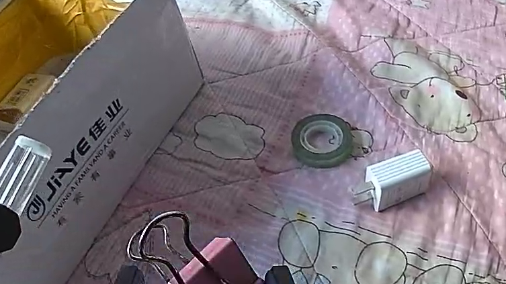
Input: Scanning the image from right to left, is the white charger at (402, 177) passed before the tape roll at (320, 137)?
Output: yes
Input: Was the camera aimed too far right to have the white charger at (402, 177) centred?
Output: no
